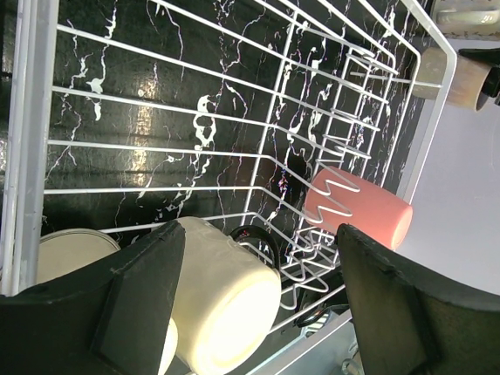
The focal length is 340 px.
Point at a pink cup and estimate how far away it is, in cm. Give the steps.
Pixel: (382, 214)
Opposite edges: (309, 190), (407, 229)
Apparent size = sqrt((407 - 309)^2 + (229 - 190)^2) = 105 px
Real size: about 11.5 cm
Distance from the camera = focal length * real size / apparent size = 340 * 11.5 / 105 = 37.2 cm
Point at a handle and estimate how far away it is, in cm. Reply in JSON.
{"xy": [487, 17], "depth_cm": 51.1}
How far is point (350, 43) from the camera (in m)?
0.40
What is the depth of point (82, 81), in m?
0.20
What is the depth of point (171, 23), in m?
0.24
